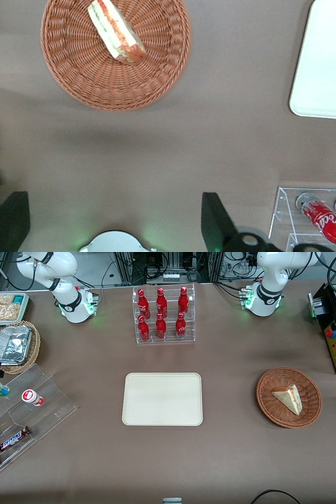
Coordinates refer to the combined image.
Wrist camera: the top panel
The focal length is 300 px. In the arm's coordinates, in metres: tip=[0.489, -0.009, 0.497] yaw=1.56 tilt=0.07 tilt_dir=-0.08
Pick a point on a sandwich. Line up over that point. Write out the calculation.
Sandwich: pixel (115, 30)
Spot straight below the gripper: (133, 74)
Error right in the image ~ -0.029 m
Error up in the image ~ 0.092 m
Image right, in the arm's axes = (cos(yaw), sin(yaw)) = (cos(1.56), sin(1.56)) = (0.011, 1.000)
Image up, in the arm's axes = (-sin(yaw), cos(yaw)) = (-1.000, 0.011)
Move = error right * image right + error up * image up = -0.029 * (0.011, 1.000) + 0.092 * (-1.000, 0.011) = (-0.092, -0.028) m
Target = tip + move = (0.489, -0.009) + (-0.092, -0.028) = (0.397, -0.037) m
Distance to move = sqrt((-0.092)**2 + (-0.028)**2) = 0.096 m
Lined up before moving (within 0.02 m)? 0.096 >= 0.02, so no
